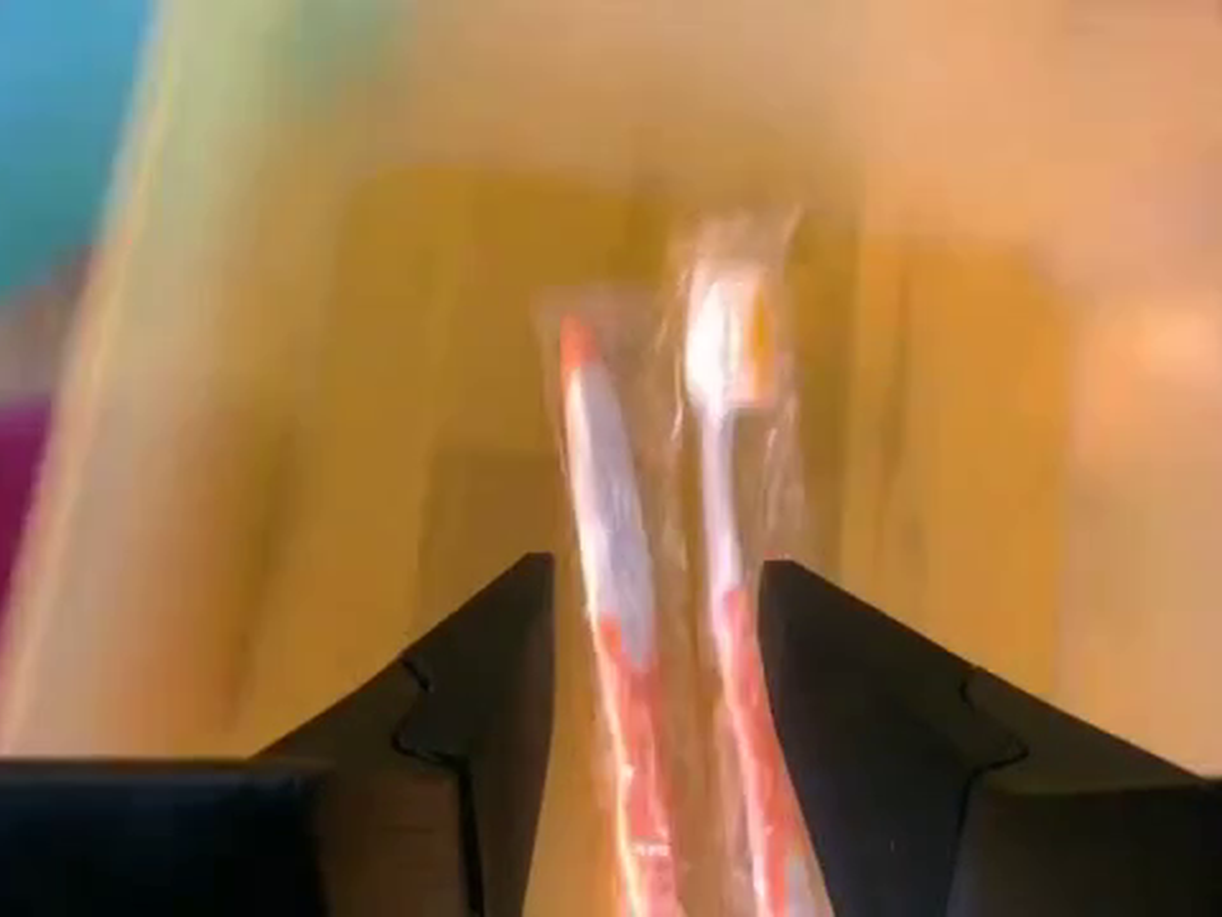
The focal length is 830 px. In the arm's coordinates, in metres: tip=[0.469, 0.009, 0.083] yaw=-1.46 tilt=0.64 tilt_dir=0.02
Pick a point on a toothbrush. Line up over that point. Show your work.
Toothbrush: pixel (617, 569)
Where the gripper would land: (626, 636)
Offset right in the image ≈ -0.002 m
Offset up in the image ≈ 0.011 m
Image right, in the arm's axes = (cos(yaw), sin(yaw)) = (cos(-1.46), sin(-1.46)) = (0.111, -0.994)
Image up, in the arm's axes = (-sin(yaw), cos(yaw)) = (0.994, 0.111)
Move = offset right × image right + offset up × image up = -0.002 × (0.111, -0.994) + 0.011 × (0.994, 0.111) = (0.011, 0.003) m
New position = tip + move = (0.469, 0.009) + (0.011, 0.003) = (0.480, 0.012) m
Distance to move = √(0.011² + 0.003²) = 0.011 m
Already lined up (within 0.02 m)? 0.011 < 0.02, so yes
